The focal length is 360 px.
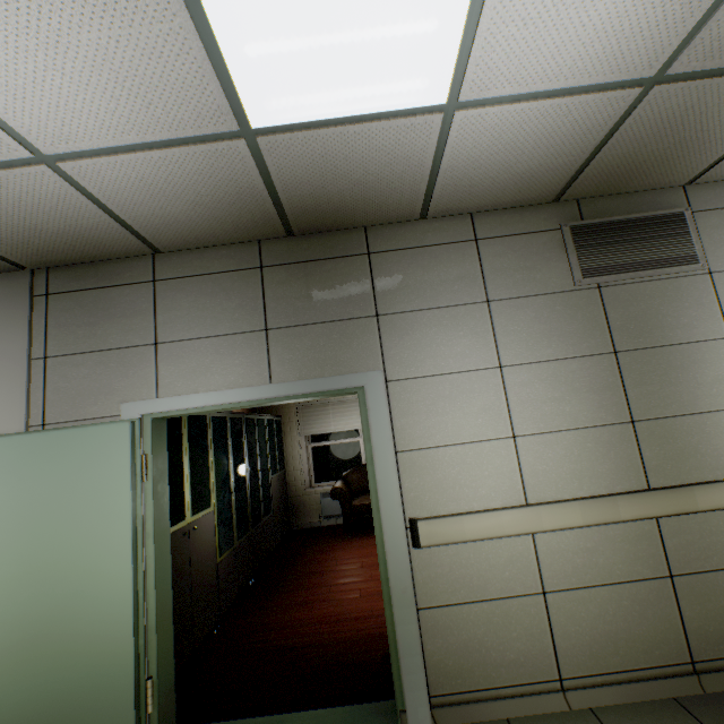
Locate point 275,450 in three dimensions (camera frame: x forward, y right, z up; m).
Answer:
(6.54, -1.56, -1.60)

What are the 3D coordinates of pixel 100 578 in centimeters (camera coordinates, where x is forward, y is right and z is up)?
(227, -164, -136)

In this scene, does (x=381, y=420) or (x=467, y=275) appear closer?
(x=381, y=420)

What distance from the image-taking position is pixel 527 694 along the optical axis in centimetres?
221

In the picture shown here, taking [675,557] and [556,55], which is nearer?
[556,55]

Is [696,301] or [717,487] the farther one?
[696,301]

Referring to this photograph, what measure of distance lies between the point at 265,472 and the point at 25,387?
3.68 metres

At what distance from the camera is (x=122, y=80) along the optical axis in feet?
4.75

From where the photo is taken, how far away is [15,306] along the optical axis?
269 centimetres

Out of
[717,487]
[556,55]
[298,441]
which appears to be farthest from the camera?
[298,441]

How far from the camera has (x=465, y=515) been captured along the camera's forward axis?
7.70ft

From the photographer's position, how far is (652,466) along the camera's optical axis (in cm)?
242

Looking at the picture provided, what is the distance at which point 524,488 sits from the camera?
2.42 meters

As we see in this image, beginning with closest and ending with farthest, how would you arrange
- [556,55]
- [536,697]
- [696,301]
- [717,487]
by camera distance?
[556,55] < [536,697] < [717,487] < [696,301]

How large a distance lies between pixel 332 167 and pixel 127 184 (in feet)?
3.74

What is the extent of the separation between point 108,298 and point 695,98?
386cm

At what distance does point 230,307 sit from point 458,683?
9.50ft

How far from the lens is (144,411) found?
254cm

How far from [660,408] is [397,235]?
2203 mm

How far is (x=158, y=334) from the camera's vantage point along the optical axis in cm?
266

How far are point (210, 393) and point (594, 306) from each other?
282cm

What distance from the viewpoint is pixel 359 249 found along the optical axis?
273 centimetres

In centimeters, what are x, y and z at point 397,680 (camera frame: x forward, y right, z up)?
(224, 22, -197)
